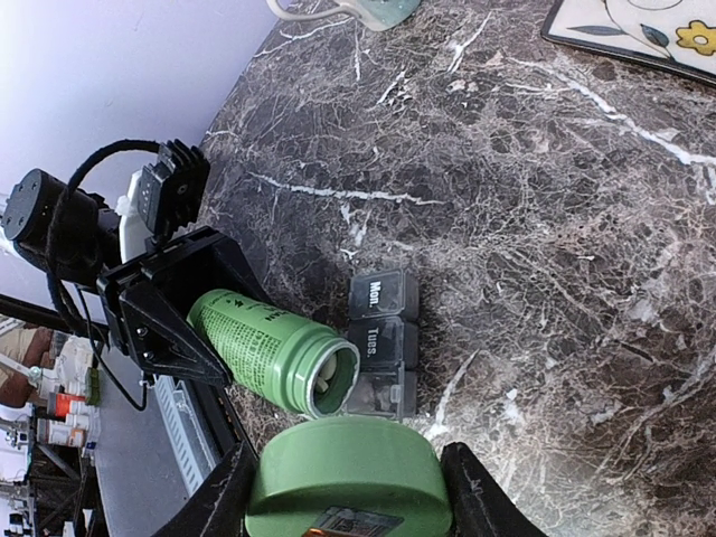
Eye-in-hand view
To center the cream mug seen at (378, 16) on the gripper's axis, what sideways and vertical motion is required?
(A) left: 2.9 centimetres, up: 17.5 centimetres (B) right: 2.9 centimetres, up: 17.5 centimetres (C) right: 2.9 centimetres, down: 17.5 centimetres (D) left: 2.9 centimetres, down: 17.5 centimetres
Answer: (B) right: 2.9 centimetres, up: 17.5 centimetres
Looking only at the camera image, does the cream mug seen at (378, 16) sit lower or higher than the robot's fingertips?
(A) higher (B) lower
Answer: (A) higher
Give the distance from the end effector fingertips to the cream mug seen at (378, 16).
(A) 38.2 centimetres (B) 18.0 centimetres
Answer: (A) 38.2 centimetres
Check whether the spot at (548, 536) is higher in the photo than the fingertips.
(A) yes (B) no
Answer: (B) no
